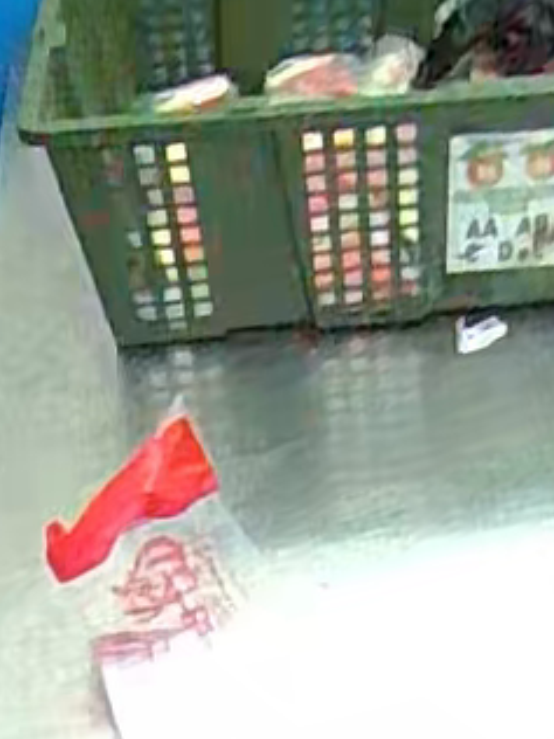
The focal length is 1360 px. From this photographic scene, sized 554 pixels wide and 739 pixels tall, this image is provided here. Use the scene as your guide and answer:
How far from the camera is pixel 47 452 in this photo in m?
0.97

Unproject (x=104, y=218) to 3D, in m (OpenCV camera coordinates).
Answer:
(-0.105, -0.091, 0.859)

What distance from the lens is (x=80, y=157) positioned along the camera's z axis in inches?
32.32

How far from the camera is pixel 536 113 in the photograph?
2.594 feet

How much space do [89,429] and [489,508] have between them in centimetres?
28.1

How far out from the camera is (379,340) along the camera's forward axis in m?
0.90

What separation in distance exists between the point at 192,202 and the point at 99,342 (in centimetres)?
13.5

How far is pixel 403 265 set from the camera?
0.86 metres

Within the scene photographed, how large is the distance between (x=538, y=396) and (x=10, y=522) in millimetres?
386

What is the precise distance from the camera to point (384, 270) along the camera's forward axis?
0.87m

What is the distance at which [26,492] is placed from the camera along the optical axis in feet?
3.22

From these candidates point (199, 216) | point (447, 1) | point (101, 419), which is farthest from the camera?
point (447, 1)

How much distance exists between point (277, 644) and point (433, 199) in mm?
298

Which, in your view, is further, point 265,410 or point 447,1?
point 447,1

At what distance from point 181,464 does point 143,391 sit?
0.856ft

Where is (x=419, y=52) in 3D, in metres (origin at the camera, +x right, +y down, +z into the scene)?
(0.113, -0.248, 1.104)

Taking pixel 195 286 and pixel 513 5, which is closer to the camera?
pixel 195 286

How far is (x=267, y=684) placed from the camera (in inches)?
26.52

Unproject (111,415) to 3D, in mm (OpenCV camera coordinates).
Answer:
(-114, 32, 952)

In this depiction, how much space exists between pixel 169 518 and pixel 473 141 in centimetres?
28.9

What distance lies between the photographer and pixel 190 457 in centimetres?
68.4

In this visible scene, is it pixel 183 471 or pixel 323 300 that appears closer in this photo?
pixel 183 471

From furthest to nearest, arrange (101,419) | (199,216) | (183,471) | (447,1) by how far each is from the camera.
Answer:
1. (447,1)
2. (101,419)
3. (199,216)
4. (183,471)
